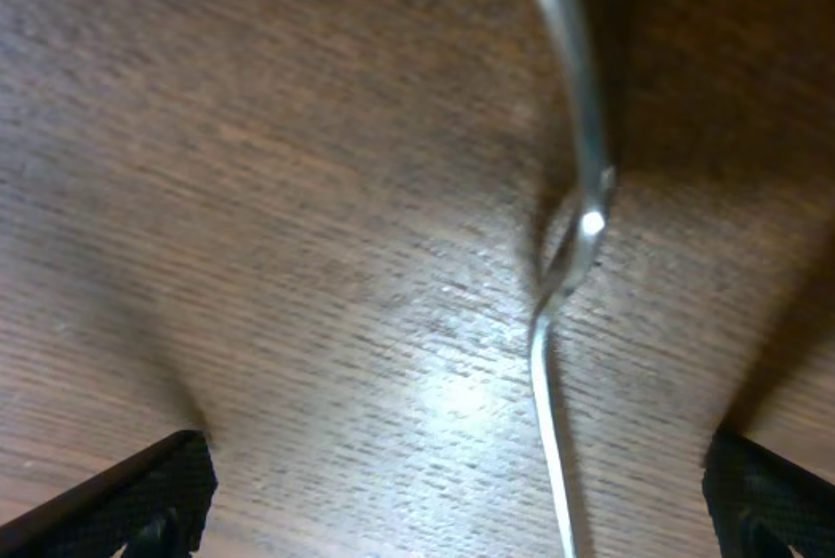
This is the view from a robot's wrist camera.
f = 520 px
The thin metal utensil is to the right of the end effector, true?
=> Yes.
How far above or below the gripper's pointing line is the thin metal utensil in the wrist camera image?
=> Up 7.1 cm.
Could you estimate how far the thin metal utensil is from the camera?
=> About 5.7 cm.
